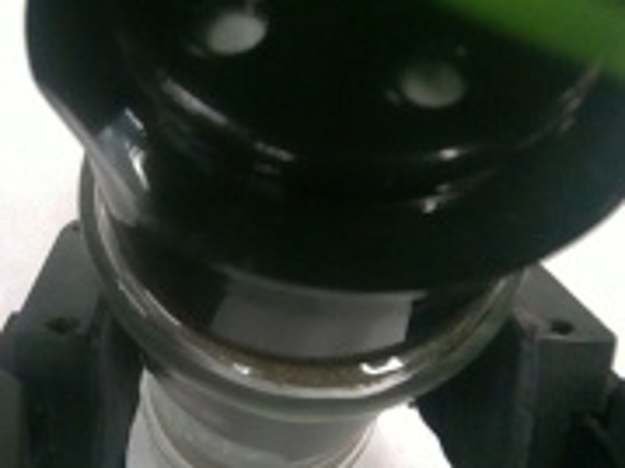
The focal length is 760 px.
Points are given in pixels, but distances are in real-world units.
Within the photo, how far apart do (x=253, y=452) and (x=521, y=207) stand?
51 millimetres

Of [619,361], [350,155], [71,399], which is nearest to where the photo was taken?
[350,155]

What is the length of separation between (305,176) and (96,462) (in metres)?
0.04

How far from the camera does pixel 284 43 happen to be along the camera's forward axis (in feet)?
0.15

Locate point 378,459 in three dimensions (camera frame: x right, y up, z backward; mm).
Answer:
(11, -40, -136)

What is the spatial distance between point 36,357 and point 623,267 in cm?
12.5

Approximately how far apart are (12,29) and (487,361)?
0.14 m

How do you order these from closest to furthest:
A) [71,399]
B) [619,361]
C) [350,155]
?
[350,155] < [71,399] < [619,361]

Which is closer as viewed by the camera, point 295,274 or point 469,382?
point 295,274

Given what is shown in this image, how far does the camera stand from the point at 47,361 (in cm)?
7.1

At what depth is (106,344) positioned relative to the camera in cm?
7.5

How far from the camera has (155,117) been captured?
0.153 ft

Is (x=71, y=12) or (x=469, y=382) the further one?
(x=469, y=382)

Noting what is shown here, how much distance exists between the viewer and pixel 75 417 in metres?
0.07

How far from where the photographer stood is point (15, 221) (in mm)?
147

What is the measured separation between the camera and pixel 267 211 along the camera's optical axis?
4.8cm

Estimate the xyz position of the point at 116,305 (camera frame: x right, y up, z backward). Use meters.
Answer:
(-0.018, -0.007, -0.068)

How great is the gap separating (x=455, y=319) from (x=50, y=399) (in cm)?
3.9

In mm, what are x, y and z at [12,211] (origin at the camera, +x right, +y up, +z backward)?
(-61, 5, -148)

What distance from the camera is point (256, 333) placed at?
62mm

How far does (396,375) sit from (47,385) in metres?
0.03

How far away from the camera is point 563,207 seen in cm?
5.1
